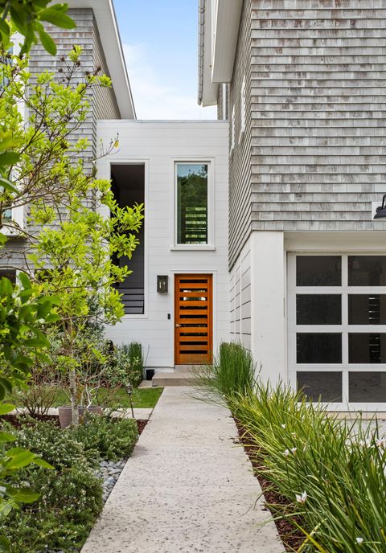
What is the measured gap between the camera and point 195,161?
11672 mm

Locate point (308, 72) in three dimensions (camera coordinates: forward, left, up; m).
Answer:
(7.07, -1.33, 2.35)

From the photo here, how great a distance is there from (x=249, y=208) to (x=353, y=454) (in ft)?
14.6

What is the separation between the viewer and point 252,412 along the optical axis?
5.22 m

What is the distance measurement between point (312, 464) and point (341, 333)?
4.44 m

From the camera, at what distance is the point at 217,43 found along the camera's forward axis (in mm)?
9500

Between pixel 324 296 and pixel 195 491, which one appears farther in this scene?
pixel 324 296

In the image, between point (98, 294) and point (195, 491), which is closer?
point (195, 491)

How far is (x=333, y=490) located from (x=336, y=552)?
27 centimetres

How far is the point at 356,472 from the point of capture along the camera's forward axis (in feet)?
9.32

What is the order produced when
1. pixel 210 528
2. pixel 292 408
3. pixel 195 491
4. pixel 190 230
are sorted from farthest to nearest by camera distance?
1. pixel 190 230
2. pixel 292 408
3. pixel 195 491
4. pixel 210 528

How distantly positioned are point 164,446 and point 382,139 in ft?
14.0

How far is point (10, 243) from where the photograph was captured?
10805 mm

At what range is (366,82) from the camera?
705 centimetres

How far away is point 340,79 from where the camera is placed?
7.06m

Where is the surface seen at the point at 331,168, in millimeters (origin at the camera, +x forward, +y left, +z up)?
(6973, -1579, 1231)

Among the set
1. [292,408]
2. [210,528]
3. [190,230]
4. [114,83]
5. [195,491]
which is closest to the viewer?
[210,528]

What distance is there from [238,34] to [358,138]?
323cm

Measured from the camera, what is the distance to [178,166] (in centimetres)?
1170

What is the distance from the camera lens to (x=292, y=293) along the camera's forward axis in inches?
291

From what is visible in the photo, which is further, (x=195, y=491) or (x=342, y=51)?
(x=342, y=51)

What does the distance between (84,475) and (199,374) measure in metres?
5.96

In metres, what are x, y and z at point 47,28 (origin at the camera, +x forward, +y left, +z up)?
(10.35, 2.45, 4.19)
